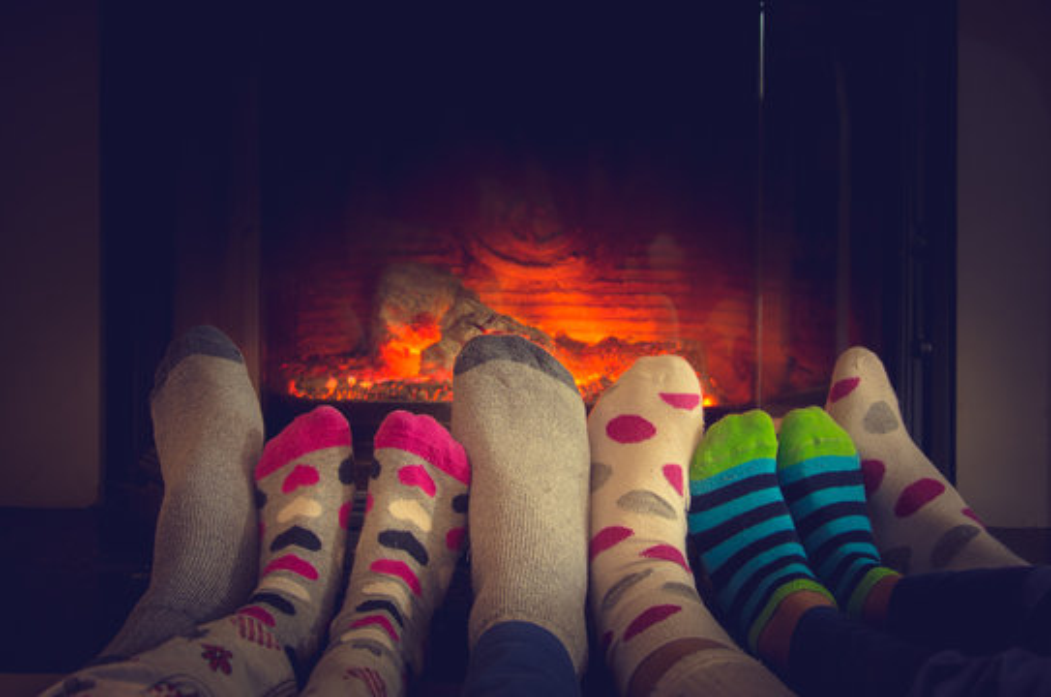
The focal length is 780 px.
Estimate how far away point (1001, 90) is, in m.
0.895
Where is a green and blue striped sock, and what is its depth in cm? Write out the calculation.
Pixel: (746, 523)
Opposite edges: (728, 417), (755, 645)
Size in pixels = sqrt((755 - 728)**2 + (645 - 417)**2) = 230 px
Physical size ~ 16.6 cm
Depth = focal length * physical size / size in pixels = 780 * 16.6 / 230 = 56.3 cm
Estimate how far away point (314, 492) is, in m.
0.558
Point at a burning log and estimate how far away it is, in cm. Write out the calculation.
Pixel: (432, 320)
Opposite edges: (374, 314), (550, 337)
Size in pixels = sqrt((550 - 374)**2 + (337 - 314)**2) = 177 px
Physical size ~ 21.5 cm
Depth = focal length * physical size / size in pixels = 780 * 21.5 / 177 = 94.7 cm
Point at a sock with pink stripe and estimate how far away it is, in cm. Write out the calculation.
Pixel: (302, 531)
Opposite edges: (297, 672), (318, 407)
Size in pixels = sqrt((318 - 297)**2 + (672 - 407)**2) = 266 px
Physical size ~ 18.6 cm
Depth = focal length * physical size / size in pixels = 780 * 18.6 / 266 = 54.5 cm
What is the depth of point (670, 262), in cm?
97.2
